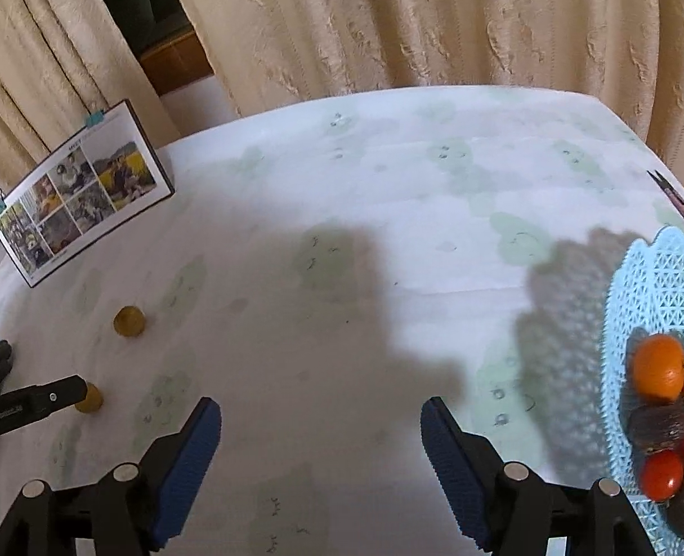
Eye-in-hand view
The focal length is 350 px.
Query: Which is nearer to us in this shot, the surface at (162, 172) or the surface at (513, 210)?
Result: the surface at (513, 210)
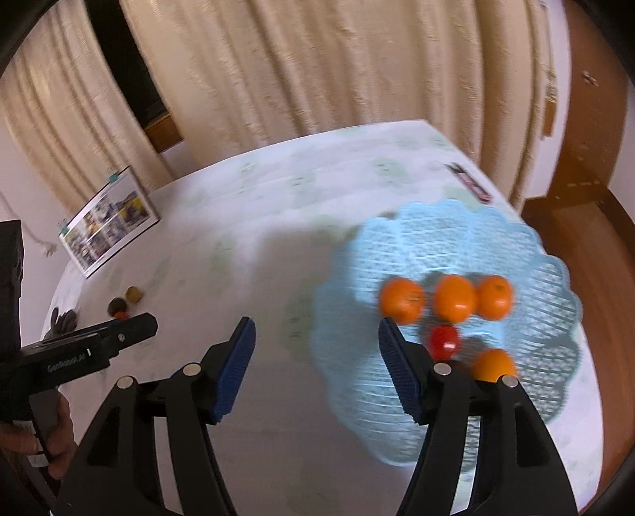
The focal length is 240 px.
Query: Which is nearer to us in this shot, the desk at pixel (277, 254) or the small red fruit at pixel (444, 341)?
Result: the small red fruit
